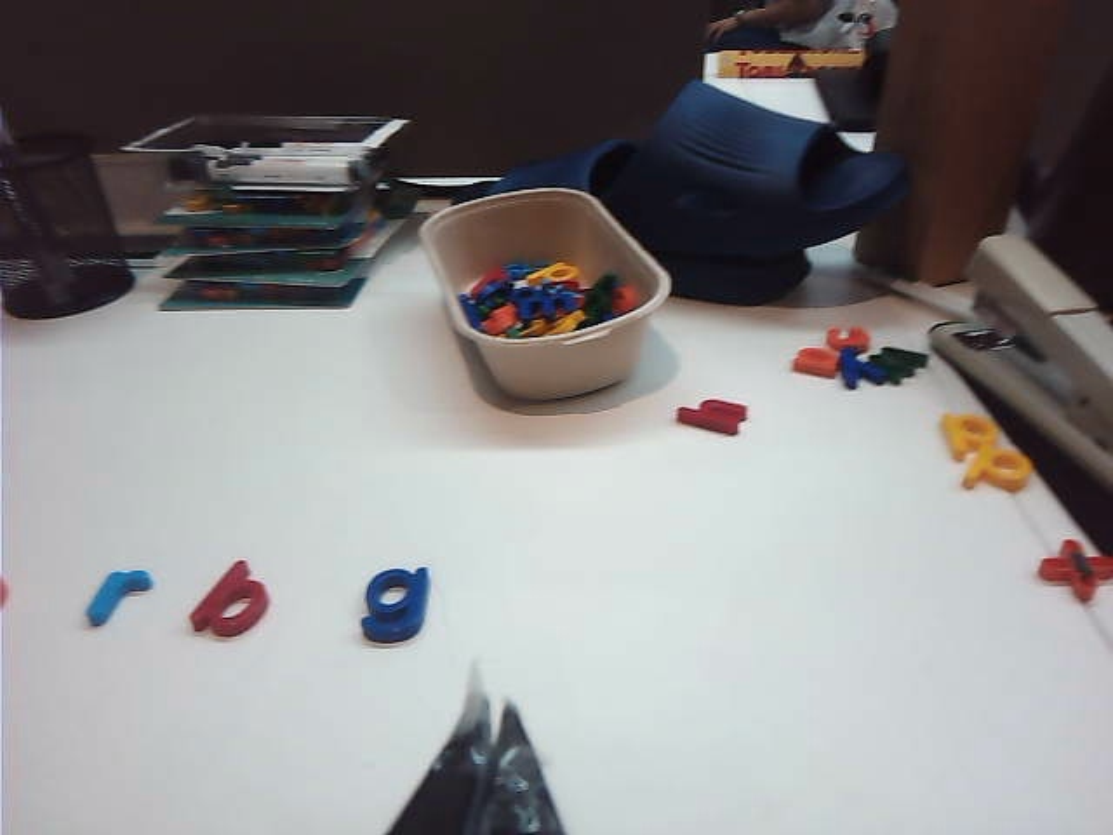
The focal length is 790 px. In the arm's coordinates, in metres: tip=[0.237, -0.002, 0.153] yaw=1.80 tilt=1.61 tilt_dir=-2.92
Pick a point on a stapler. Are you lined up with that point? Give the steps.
Stapler: pixel (1040, 354)
Spot straight below the gripper: below the image
Offset right in the image ≈ 0.232 m
Offset up in the image ≈ 0.294 m
Image right, in the arm's axes = (cos(yaw), sin(yaw)) = (cos(1.80), sin(1.80)) = (-0.227, 0.974)
Image up, in the arm's axes = (-sin(yaw), cos(yaw)) = (-0.974, -0.227)
Move = offset right × image right + offset up × image up = 0.232 × (-0.227, 0.974) + 0.294 × (-0.974, -0.227) = (-0.339, 0.159) m
New position = tip + move = (0.237, -0.002) + (-0.339, 0.159) = (-0.102, 0.157) m
Distance to move = √((-0.339)² + 0.159²) = 0.374 m
Lined up (within 0.02 m)? 0.374 ≥ 0.02, so no
